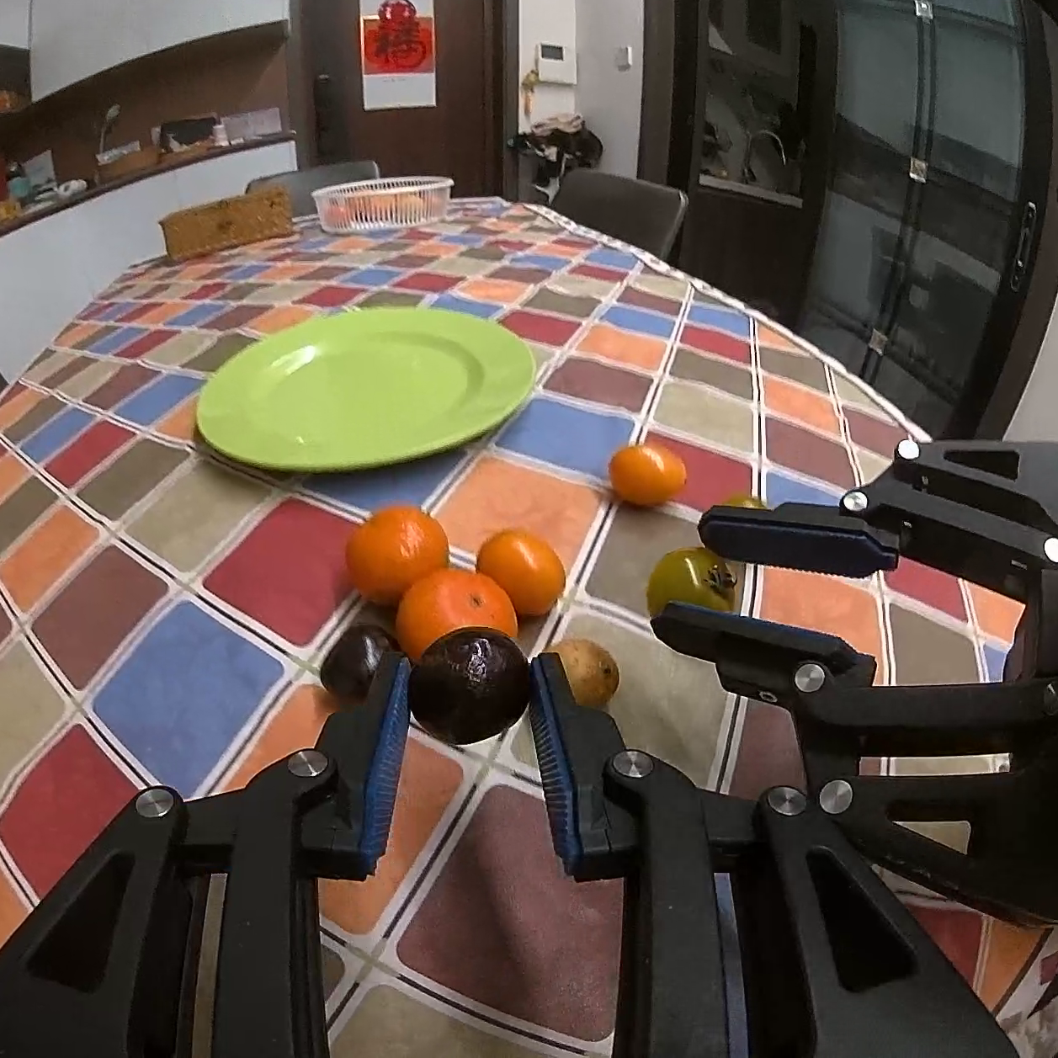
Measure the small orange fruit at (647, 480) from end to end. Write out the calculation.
True span ≈ 3.0 cm
Edges: (647, 444), (647, 507)
Span in the image = 507 - 444 = 63 px
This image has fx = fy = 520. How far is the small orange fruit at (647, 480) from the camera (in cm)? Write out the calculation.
Depth = focal length · true span / span in the image = 520 · 3.0 / 63 = 24.8 cm
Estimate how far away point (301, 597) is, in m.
0.207
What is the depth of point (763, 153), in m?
1.931
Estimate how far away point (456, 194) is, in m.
2.102
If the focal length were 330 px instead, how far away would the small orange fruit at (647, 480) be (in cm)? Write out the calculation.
Depth = focal length · true span / span in the image = 330 · 3.0 / 63 = 15.7 cm
